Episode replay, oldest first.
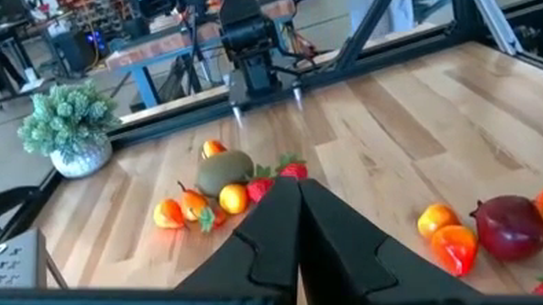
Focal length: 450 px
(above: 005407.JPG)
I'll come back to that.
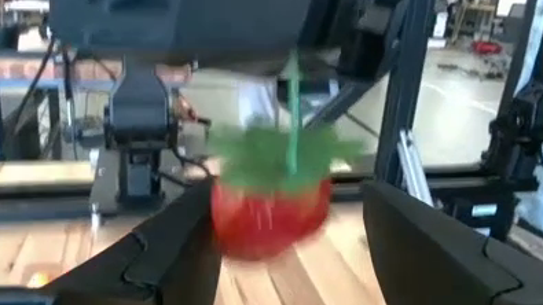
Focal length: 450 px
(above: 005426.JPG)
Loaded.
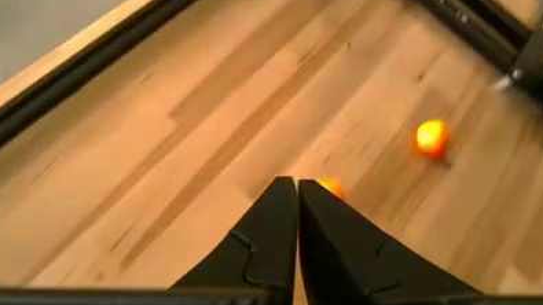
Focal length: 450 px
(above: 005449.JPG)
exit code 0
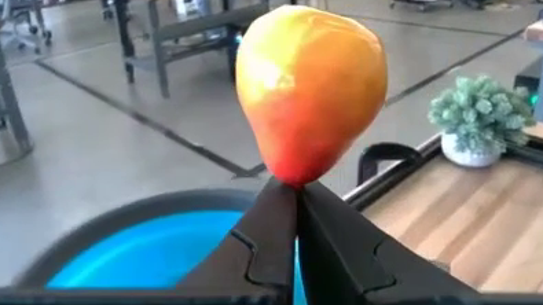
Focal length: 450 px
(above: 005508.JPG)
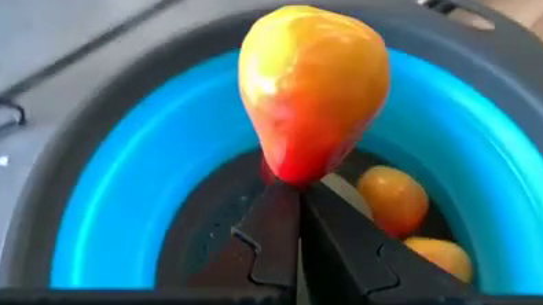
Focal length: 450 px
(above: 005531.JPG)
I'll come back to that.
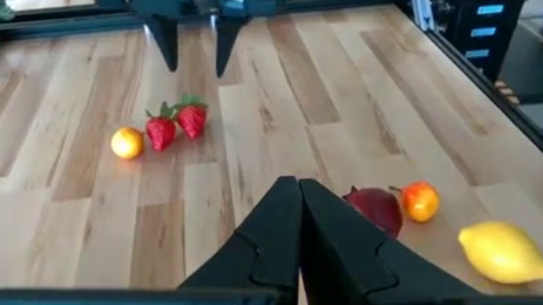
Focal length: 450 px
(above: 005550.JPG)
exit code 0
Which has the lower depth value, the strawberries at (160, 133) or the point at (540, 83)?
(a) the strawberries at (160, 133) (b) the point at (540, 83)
a

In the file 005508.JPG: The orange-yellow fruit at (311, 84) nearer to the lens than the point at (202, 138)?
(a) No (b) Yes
b

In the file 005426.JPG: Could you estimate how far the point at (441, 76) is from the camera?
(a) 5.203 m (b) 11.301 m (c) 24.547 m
a

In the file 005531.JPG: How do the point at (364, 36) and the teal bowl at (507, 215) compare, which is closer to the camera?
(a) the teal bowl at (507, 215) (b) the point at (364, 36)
b

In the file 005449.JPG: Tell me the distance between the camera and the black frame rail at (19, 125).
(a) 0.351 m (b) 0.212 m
a

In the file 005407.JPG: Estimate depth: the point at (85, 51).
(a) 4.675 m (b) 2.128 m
a

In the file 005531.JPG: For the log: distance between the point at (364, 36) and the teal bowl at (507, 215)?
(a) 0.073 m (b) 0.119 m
b

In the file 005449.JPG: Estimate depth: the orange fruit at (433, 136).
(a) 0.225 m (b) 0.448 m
b

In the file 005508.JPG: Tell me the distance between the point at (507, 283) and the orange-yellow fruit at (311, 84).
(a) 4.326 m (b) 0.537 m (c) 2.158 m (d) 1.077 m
b

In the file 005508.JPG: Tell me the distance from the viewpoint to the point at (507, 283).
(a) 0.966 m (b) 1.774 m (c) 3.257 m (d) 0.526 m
d

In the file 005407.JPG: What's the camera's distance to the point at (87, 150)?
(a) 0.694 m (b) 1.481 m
a

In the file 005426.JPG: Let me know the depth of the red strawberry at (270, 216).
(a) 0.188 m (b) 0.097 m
b

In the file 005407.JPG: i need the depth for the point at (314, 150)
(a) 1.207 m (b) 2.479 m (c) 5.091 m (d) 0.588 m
d

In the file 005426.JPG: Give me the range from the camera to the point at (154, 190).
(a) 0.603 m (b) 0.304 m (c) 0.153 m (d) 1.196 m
a

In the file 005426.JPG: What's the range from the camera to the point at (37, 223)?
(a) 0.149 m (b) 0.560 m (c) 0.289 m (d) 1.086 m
b

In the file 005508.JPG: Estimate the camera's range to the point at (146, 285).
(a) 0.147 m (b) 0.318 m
b

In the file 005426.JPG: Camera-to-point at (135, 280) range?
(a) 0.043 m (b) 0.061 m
b

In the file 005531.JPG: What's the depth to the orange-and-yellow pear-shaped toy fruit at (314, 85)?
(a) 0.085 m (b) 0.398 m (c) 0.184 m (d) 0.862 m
a

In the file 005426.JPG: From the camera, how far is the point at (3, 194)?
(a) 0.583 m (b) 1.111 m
a

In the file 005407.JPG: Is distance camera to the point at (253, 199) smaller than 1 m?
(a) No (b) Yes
b

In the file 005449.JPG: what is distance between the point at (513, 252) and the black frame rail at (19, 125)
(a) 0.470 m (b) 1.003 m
a

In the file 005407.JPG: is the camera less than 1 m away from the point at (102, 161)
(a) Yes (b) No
a

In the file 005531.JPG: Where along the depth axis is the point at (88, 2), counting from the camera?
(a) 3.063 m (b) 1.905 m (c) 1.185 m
b

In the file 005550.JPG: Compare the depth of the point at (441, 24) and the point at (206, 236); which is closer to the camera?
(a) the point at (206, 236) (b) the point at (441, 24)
a

